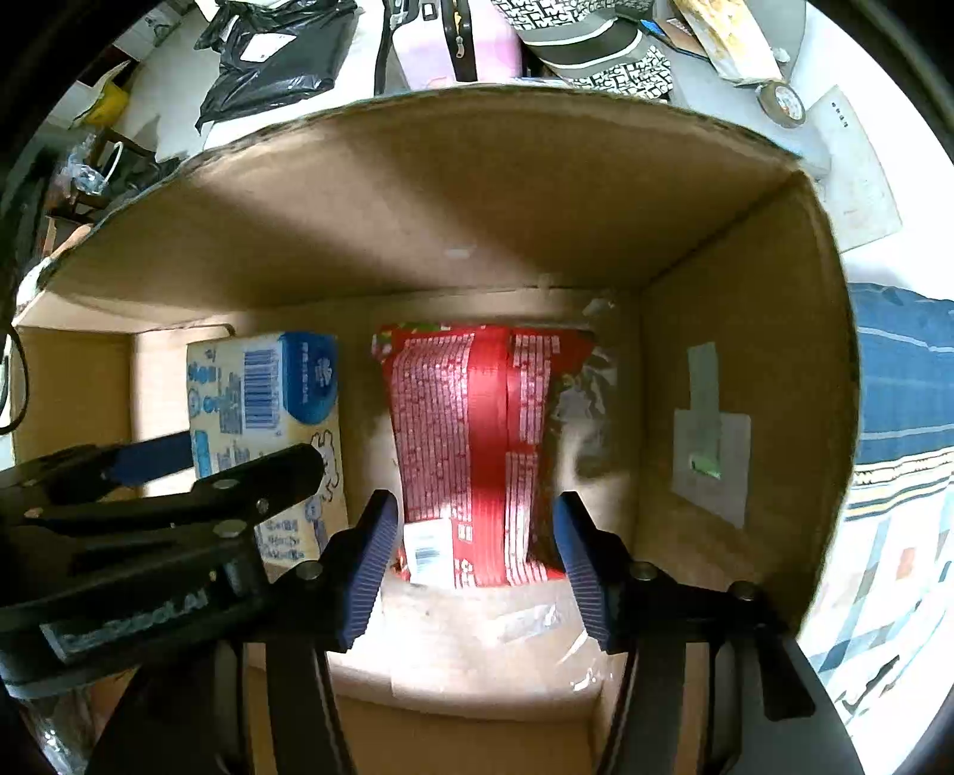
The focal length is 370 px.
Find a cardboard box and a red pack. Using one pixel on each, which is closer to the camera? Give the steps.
Cardboard box: at (505, 202), depth ≈ 7.7 cm
Red pack: at (468, 391), depth ≈ 11.7 cm
Comparison: 7.7 < 11.7
Closer: cardboard box
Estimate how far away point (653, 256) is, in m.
0.102
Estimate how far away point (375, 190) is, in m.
0.069
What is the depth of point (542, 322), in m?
0.146
